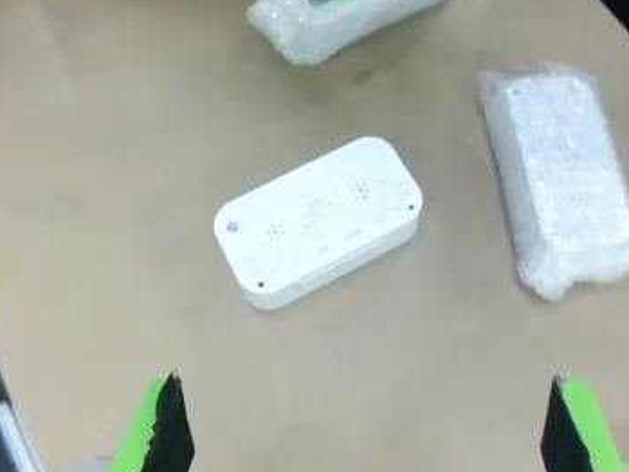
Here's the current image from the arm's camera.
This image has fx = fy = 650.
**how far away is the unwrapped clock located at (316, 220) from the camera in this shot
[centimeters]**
Approximately 43.0cm

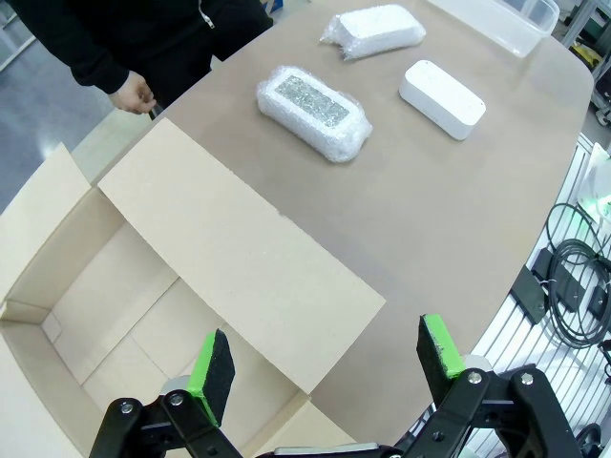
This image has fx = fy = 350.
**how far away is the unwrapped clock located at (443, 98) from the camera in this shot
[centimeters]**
Approximately 47.4cm

